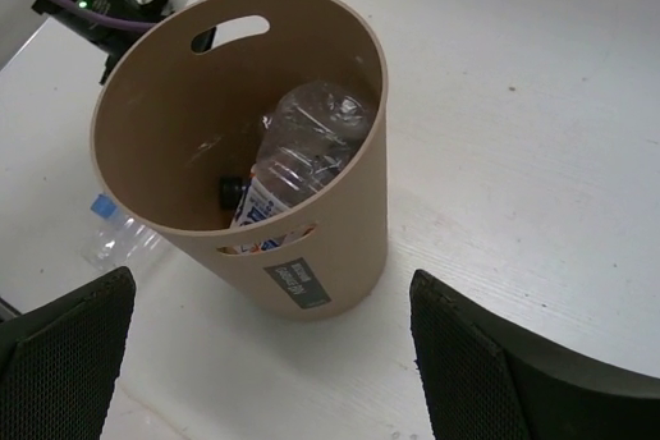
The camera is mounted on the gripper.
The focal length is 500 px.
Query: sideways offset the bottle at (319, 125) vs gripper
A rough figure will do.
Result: 1 inch right
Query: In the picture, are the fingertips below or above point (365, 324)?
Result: above
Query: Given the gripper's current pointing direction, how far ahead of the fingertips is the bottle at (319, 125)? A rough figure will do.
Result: 7 inches
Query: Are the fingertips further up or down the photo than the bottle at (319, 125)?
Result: down
